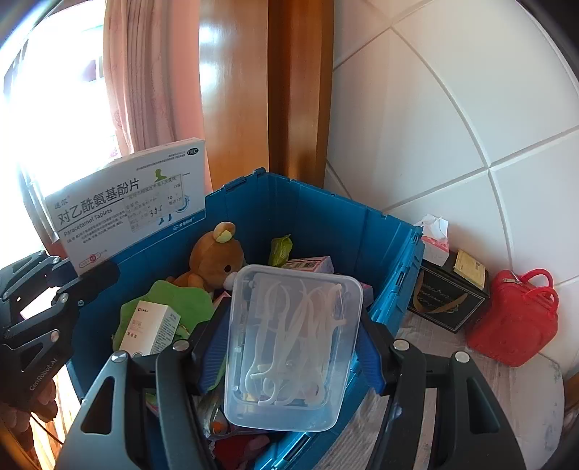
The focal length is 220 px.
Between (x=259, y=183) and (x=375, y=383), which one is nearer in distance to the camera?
(x=375, y=383)

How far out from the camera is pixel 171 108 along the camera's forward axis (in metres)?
0.985

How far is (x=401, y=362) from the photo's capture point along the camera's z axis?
0.063 m

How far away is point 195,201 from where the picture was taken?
0.556ft

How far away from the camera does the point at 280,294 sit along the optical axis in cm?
11.9

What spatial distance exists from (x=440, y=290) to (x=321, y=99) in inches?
21.74

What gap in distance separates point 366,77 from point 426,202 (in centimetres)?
36.3

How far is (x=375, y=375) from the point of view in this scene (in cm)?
6.6

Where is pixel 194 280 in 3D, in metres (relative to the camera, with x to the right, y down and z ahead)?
(-0.168, 0.063, 0.366)

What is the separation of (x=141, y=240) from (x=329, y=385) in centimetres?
15.7

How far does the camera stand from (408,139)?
450mm

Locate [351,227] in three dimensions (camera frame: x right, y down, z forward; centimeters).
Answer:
(13.3, -3.5, 45.9)

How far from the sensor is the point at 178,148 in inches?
5.10

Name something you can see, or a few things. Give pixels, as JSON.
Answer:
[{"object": "window", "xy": [43, 72]}]

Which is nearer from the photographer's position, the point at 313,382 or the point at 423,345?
the point at 313,382

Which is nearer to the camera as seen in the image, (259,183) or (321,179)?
(259,183)

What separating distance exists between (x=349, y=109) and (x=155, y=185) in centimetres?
55.2

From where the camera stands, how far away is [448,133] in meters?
0.375
